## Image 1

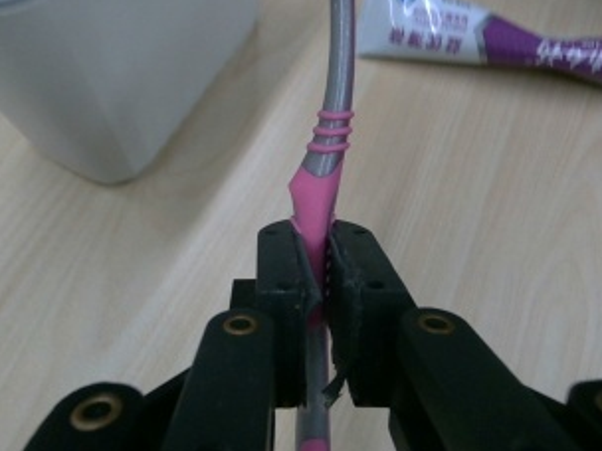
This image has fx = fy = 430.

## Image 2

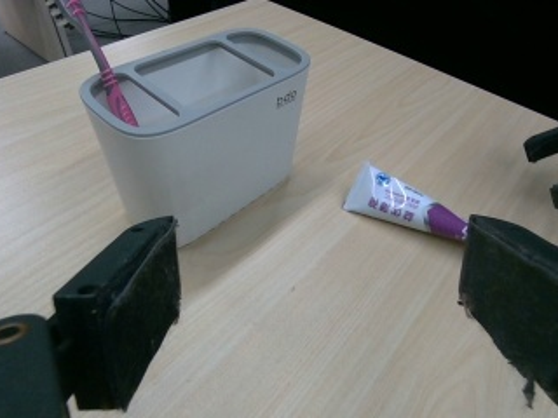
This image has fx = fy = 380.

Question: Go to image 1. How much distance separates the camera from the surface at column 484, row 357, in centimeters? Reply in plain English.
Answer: From where the picture was taken, the surface at column 484, row 357 is about 6.2 centimeters away.

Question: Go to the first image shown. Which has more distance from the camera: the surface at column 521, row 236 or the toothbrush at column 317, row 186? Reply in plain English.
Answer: Comparing the toothbrush at column 317, row 186 with the surface at column 521, row 236, the object at greater depth is the surface at column 521, row 236.

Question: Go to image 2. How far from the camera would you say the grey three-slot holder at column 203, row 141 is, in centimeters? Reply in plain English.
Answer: The range from the camera to the grey three-slot holder at column 203, row 141 is 23.3 centimeters.

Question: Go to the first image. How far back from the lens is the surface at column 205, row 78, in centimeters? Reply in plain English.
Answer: The surface at column 205, row 78 sits 22.3 centimeters from the camera.

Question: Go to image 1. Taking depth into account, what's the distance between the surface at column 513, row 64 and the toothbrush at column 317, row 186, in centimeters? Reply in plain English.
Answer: The Euclidean distance from the surface at column 513, row 64 to the toothbrush at column 317, row 186 measures 20.0 centimeters.

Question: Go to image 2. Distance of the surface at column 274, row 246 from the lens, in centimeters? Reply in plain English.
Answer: The depth of the surface at column 274, row 246 is 30.1 centimeters.

